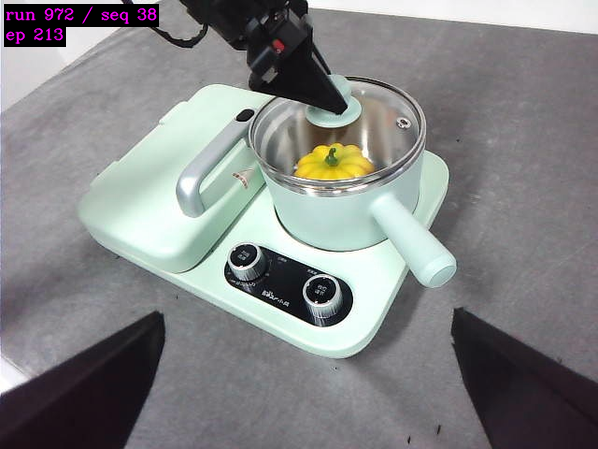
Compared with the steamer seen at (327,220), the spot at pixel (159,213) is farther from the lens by 6 centimetres.
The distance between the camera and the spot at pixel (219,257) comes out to 42 centimetres.
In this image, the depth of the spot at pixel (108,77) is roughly 81 centimetres.
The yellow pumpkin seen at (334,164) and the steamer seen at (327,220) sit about 6 centimetres from each other.
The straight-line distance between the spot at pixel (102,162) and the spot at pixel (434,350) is 54 centimetres.
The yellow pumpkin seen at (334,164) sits 39 centimetres from the camera.
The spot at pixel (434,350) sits 39 centimetres from the camera.
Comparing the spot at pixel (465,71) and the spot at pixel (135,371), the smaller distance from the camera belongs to the spot at pixel (135,371).
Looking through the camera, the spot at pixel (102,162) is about 65 centimetres away.
